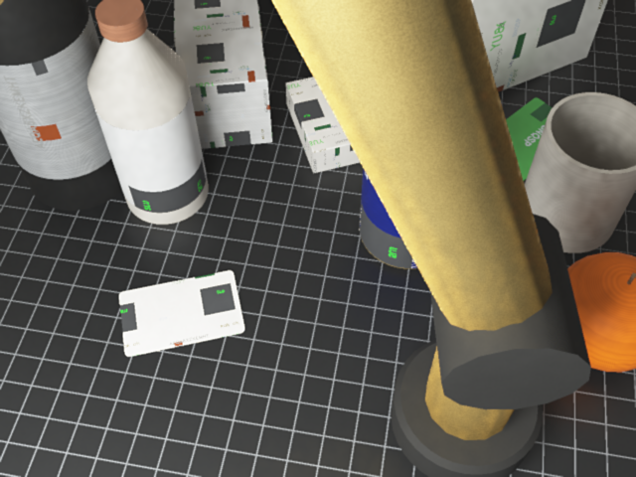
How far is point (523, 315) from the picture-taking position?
356 mm

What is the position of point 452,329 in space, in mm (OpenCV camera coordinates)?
(65, 44, 376)

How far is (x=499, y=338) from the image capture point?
1.171 ft

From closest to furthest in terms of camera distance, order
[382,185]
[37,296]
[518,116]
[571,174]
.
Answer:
[382,185]
[571,174]
[37,296]
[518,116]

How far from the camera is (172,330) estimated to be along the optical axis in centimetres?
56.2

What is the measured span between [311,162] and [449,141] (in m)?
0.391

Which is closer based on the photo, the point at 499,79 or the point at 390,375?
the point at 390,375

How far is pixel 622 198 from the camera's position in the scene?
550 mm

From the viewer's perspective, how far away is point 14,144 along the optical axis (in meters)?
0.571

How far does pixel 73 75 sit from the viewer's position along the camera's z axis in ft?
1.719

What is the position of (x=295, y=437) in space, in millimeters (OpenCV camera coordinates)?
(-15, 132, 517)

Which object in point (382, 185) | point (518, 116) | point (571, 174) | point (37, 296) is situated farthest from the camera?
point (518, 116)

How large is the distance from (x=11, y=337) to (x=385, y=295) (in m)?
0.273

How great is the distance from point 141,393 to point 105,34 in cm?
23.9

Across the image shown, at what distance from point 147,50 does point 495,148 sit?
30.0cm

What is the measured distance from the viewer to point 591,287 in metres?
0.502

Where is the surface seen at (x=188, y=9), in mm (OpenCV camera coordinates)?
(-109, -192, 653)

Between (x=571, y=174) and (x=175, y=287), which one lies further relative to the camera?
(x=175, y=287)

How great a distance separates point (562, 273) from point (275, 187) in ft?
0.986

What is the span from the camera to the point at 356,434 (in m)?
0.518

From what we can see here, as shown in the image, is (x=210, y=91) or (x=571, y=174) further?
(x=210, y=91)

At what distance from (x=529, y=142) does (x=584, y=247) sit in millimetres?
115

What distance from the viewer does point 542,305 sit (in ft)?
1.188
